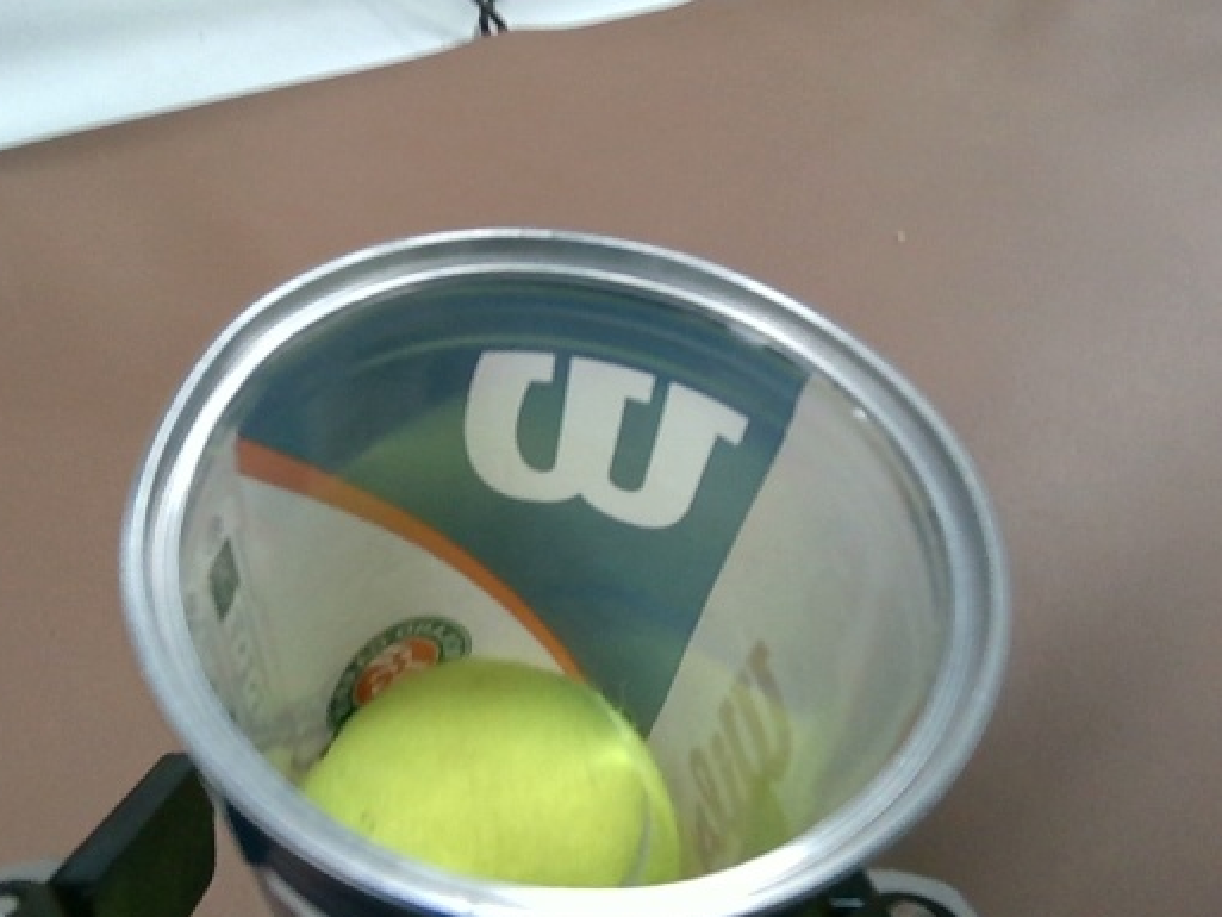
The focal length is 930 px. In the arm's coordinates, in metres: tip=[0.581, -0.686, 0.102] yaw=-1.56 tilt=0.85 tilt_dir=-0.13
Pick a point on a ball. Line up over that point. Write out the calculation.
Ball: pixel (491, 770)
Going straight down, the gripper lands at: (485, 813)
Gap right in the image ≈ -0.001 m
Gap up in the image ≈ 0.003 m
Image right, in the arm's axes = (cos(yaw), sin(yaw)) = (cos(-1.56), sin(-1.56)) = (0.011, -1.000)
Image up, in the arm's axes = (-sin(yaw), cos(yaw)) = (1.000, 0.011)
Move = gap right × image right + gap up × image up = -0.001 × (0.011, -1.000) + 0.003 × (1.000, 0.011) = (0.003, 0.001) m
Target = tip + move = (0.581, -0.686) + (0.003, 0.001) = (0.584, -0.685) m
Distance to move = √(0.003² + 0.001²) = 0.003 m
Lined up already (within 0.02 m)? 0.003 < 0.02, so yes
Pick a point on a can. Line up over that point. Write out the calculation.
Can: pixel (563, 508)
Going straight down, the gripper lands at: (485, 813)
Gap right in the image ≈ 0.011 m
Gap up in the image ≈ 0.049 m
Image right, in the arm's axes = (cos(yaw), sin(yaw)) = (cos(-1.56), sin(-1.56)) = (0.011, -1.000)
Image up, in the arm's axes = (-sin(yaw), cos(yaw)) = (1.000, 0.011)
Move = gap right × image right + gap up × image up = 0.011 × (0.011, -1.000) + 0.049 × (1.000, 0.011) = (0.049, -0.010) m
Target = tip + move = (0.581, -0.686) + (0.049, -0.010) = (0.630, -0.696) m
Distance to move = √(0.049² + (-0.010)²) = 0.050 m
Lined up already (within 0.02 m)? 0.050 ≥ 0.02, so no
